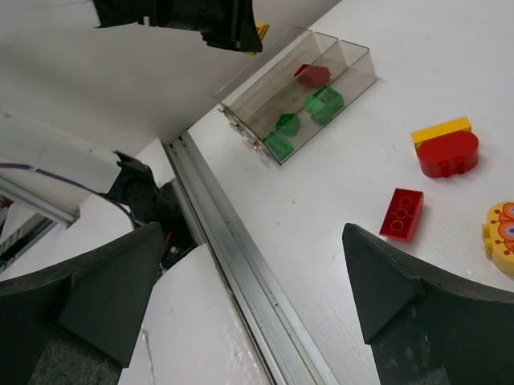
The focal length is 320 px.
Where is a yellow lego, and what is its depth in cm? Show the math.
Pixel: (499, 228)
Edge pixels: (497, 204), (497, 268)
Span in pixels = 268 - 204 = 64 px
Real span ≈ 6.1 cm
Depth = focal length · real span / span in pixels = 320 · 6.1 / 64 = 30.5 cm
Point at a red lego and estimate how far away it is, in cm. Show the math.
Pixel: (404, 212)
Edge pixels: (388, 208), (418, 219)
Span in pixels = √((418 - 388)² + (219 - 208)²) = 32 px
Real span ≈ 3.4 cm
Depth = focal length · real span / span in pixels = 320 · 3.4 / 32 = 34.0 cm
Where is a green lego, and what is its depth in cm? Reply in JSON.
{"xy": [277, 143], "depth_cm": 50.2}
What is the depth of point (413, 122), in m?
0.444
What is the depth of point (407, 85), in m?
0.488
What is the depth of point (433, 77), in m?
0.471
